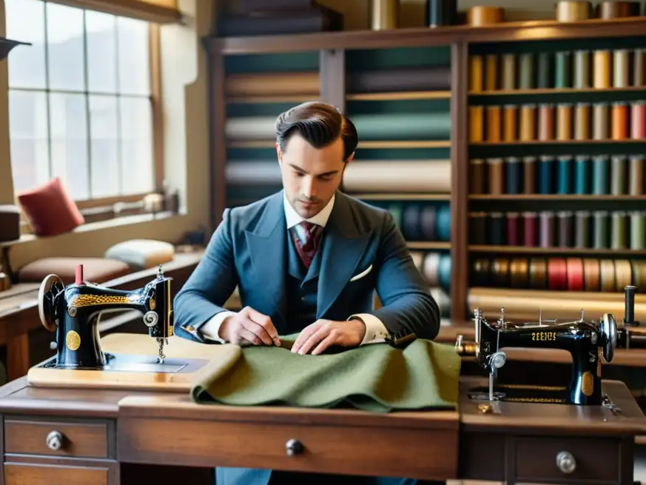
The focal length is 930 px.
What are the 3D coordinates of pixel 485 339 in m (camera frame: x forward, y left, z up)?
(2.35, -0.41, -0.25)

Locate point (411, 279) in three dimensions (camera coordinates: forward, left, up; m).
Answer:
(2.90, -0.28, -0.12)

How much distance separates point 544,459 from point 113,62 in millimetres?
4047

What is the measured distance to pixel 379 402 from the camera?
84.1 inches

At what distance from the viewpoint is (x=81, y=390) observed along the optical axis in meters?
2.37

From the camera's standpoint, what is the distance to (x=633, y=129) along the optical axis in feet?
17.2

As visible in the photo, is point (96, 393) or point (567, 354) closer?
point (96, 393)

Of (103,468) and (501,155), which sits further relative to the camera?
(501,155)

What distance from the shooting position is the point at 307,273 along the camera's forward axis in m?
2.90

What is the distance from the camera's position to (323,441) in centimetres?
216

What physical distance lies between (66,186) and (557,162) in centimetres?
278

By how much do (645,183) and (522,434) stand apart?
3.50 metres

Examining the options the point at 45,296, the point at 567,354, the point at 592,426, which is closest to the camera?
the point at 592,426

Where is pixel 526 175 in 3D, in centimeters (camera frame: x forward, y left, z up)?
(543, -120, 40)

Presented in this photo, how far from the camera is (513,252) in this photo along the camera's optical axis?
18.8 feet

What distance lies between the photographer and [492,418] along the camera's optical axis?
7.01ft

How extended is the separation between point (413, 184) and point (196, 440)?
3.56 metres

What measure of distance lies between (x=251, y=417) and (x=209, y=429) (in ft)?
0.37

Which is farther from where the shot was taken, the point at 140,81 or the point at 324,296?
the point at 140,81

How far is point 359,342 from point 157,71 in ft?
12.4

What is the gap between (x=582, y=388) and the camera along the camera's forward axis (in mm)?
2275

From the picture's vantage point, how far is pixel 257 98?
231 inches

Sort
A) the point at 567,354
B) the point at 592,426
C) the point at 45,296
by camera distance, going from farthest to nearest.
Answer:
the point at 567,354 > the point at 45,296 > the point at 592,426
